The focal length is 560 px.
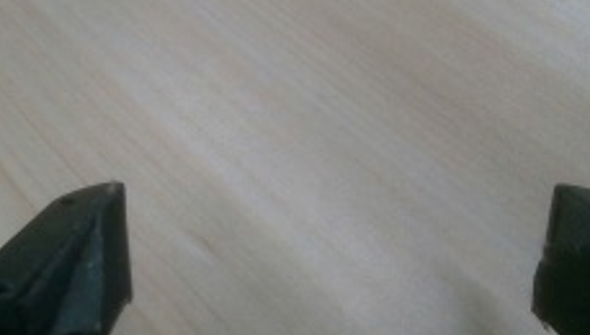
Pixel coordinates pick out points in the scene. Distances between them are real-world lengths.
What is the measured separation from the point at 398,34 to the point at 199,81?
56 millimetres

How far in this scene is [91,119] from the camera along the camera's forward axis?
0.15 meters

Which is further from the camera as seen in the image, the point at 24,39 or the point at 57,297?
the point at 24,39

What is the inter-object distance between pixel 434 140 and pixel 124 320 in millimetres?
85

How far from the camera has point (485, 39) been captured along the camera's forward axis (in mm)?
155

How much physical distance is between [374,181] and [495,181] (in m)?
0.03

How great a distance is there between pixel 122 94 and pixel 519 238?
0.11 m

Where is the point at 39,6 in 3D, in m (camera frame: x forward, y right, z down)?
(0.163, -0.075, -0.047)

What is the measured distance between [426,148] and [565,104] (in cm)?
3.9

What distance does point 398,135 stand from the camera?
0.14 meters

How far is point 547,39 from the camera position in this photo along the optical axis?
0.510 feet

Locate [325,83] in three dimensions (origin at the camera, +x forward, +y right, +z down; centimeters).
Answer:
(15.0, 0.8, -2.2)

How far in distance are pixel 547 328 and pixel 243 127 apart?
84mm

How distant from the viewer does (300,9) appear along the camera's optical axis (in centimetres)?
16.1

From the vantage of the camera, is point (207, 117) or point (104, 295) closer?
point (104, 295)

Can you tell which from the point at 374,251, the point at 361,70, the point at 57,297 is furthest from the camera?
the point at 361,70

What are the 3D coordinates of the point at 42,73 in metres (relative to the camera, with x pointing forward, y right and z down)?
(0.152, -0.069, -0.026)

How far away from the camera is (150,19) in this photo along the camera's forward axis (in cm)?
16.0

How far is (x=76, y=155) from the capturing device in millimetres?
141

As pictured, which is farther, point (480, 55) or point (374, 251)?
point (480, 55)

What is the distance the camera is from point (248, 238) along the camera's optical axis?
0.13m

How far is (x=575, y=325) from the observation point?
8.7cm

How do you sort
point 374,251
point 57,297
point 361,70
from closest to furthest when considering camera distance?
1. point 57,297
2. point 374,251
3. point 361,70
